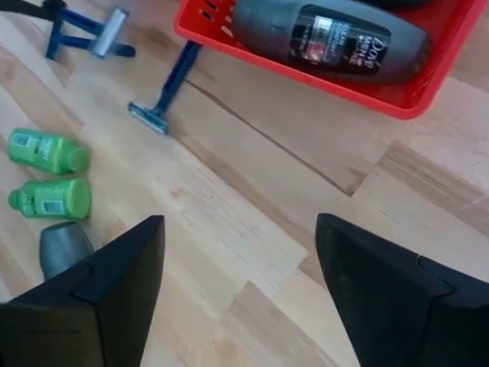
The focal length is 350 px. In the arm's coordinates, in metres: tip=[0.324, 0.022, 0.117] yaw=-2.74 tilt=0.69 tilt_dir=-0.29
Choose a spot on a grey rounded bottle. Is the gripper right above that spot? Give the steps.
Grey rounded bottle: pixel (312, 29)
Going straight down, the gripper lands at: (339, 216)
Error right in the image ~ -0.003 m
Error up in the image ~ 0.103 m
Image right, in the arm's axes = (cos(yaw), sin(yaw)) = (cos(-2.74), sin(-2.74)) = (-0.920, -0.391)
Image up, in the arm's axes = (-sin(yaw), cos(yaw)) = (0.391, -0.920)
Move = error right * image right + error up * image up = -0.003 * (-0.920, -0.391) + 0.103 * (0.391, -0.920) = (0.043, -0.094) m
Target = tip + move = (0.324, 0.022) + (0.043, -0.094) = (0.367, -0.072) m
Length of the move = sqrt(0.043**2 + (-0.094)**2) = 0.103 m
Lined up (within 0.02 m)? 0.103 >= 0.02, so no
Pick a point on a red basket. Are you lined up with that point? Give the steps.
Red basket: pixel (196, 18)
Going straight down, the gripper lands at: (339, 216)
Error right in the image ~ -0.075 m
Error up in the image ~ 0.125 m
Image right, in the arm's axes = (cos(yaw), sin(yaw)) = (cos(-2.74), sin(-2.74)) = (-0.920, -0.391)
Image up, in the arm's axes = (-sin(yaw), cos(yaw)) = (0.391, -0.920)
Move = error right * image right + error up * image up = -0.075 * (-0.920, -0.391) + 0.125 * (0.391, -0.920) = (0.118, -0.086) m
Target = tip + move = (0.324, 0.022) + (0.118, -0.086) = (0.442, -0.064) m
Length of the move = sqrt(0.118**2 + (-0.086)**2) = 0.146 m
Lined up (within 0.02 m)? 0.146 >= 0.02, so no
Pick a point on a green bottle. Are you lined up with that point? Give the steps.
Green bottle: pixel (49, 151)
Going straight down, the gripper lands at: (339, 216)
Error right in the image ~ -0.248 m
Error up in the image ~ 0.051 m
Image right, in the arm's axes = (cos(yaw), sin(yaw)) = (cos(-2.74), sin(-2.74)) = (-0.920, -0.391)
Image up, in the arm's axes = (-sin(yaw), cos(yaw)) = (0.391, -0.920)
Move = error right * image right + error up * image up = -0.248 * (-0.920, -0.391) + 0.051 * (0.391, -0.920) = (0.248, 0.050) m
Target = tip + move = (0.324, 0.022) + (0.248, 0.050) = (0.572, 0.072) m
Length of the move = sqrt(0.248**2 + 0.050**2) = 0.253 m
Lined up (within 0.02 m)? 0.253 >= 0.02, so no
